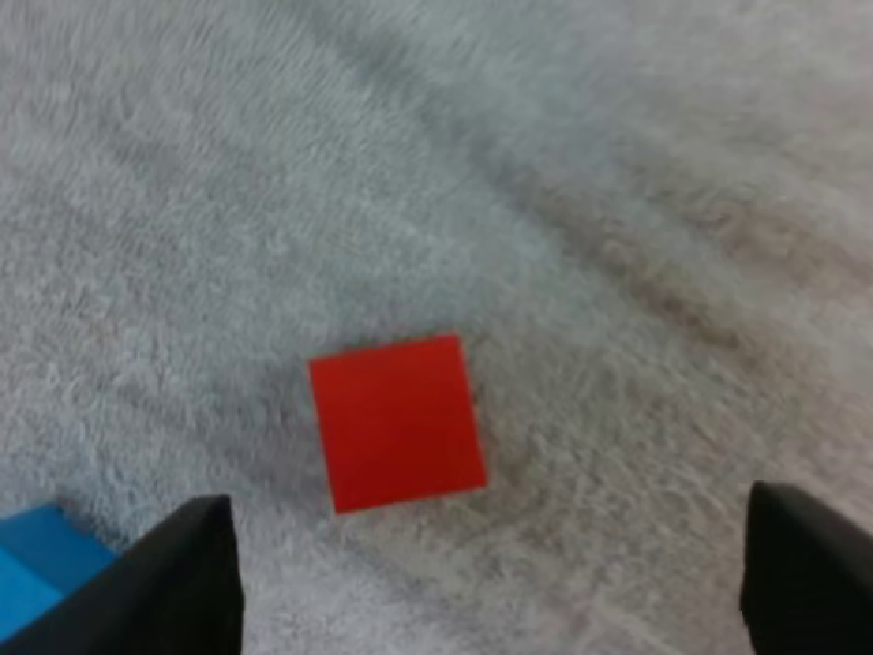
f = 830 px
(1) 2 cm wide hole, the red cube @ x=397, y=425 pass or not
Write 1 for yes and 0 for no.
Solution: 0
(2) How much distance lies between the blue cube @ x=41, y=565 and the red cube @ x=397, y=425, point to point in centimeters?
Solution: about 9.4 cm
